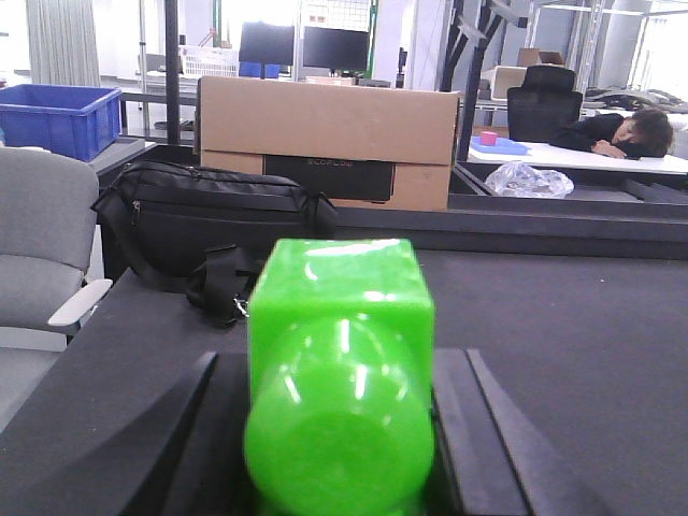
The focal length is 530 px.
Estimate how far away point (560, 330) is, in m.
0.736
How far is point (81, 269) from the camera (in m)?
1.160
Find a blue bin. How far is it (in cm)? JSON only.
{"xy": [70, 120], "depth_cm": 142.5}
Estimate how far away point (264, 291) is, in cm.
9.1
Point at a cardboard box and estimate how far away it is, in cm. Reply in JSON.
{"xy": [373, 147], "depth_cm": 94.6}
